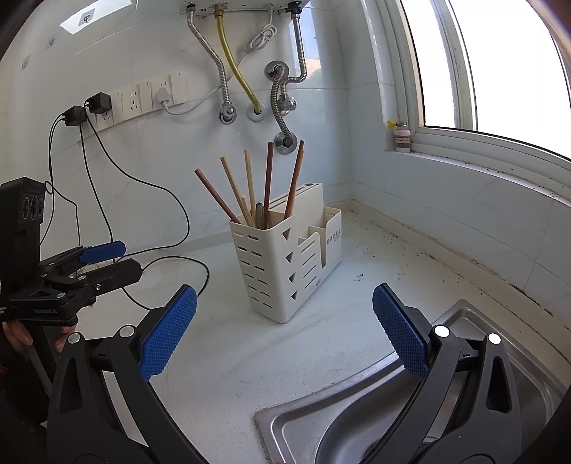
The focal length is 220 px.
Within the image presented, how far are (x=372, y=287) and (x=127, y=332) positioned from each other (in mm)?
399

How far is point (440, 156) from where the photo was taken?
15.80 inches

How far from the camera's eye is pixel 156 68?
381 millimetres

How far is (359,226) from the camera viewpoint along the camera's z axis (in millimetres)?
614

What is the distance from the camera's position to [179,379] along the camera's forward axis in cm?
23.7

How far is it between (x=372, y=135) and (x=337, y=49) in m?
0.31

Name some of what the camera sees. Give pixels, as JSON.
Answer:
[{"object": "stainless sink", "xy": [357, 421]}]

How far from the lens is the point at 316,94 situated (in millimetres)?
548

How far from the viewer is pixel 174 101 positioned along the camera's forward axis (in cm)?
43.1

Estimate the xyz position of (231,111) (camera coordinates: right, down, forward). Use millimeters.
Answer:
(-129, -281, 478)

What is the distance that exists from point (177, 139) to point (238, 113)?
173 millimetres

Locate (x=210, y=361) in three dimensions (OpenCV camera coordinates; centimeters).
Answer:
(-11.2, 20.4, 27.1)

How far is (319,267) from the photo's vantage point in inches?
15.37

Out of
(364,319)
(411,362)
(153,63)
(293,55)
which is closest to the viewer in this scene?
(411,362)

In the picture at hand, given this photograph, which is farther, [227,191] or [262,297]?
[227,191]

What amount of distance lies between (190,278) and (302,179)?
41.6 centimetres

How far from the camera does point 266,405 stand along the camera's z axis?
0.20 m

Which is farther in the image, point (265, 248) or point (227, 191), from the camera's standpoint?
point (227, 191)
